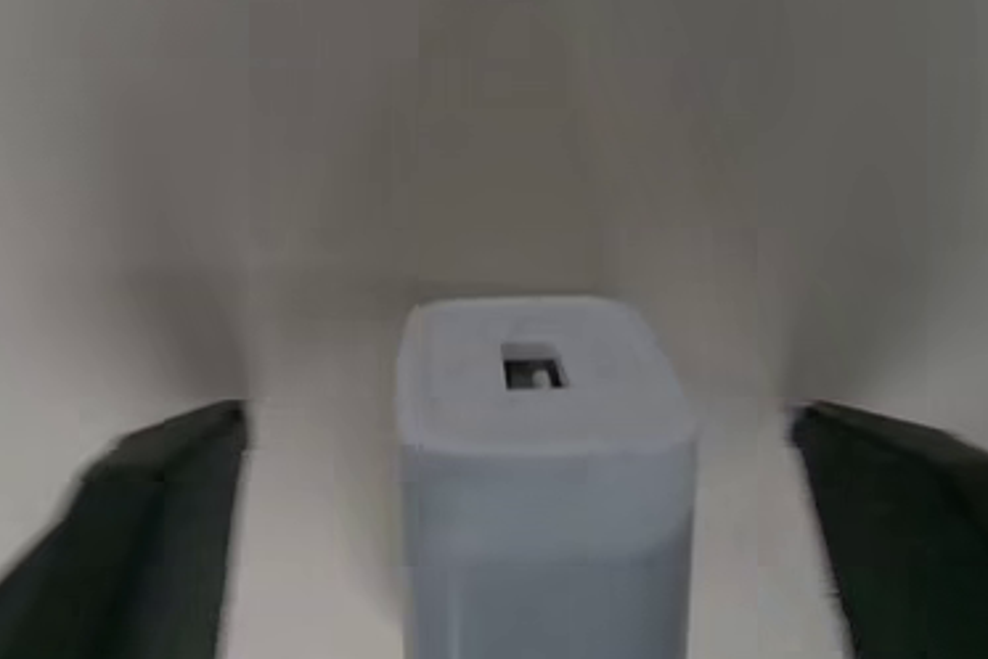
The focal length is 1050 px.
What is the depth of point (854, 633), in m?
0.094
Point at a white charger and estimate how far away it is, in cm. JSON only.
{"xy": [544, 620], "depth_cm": 8.1}
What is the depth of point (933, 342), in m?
0.101
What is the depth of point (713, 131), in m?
0.095
